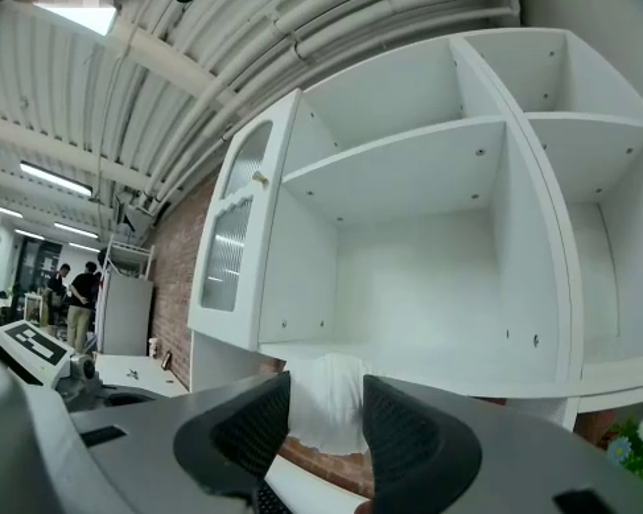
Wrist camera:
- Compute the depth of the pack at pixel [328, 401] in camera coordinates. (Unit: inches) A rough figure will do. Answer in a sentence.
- The z-distance from the camera to the pack at pixel [328, 401] is 4 in.
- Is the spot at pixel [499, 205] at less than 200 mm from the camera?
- No
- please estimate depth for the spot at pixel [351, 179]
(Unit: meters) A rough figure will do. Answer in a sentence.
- The depth of the spot at pixel [351, 179] is 0.36 m.
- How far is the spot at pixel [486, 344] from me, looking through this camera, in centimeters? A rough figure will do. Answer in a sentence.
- The spot at pixel [486, 344] appears at a camera distance of 29 cm.
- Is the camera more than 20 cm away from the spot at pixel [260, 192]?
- Yes
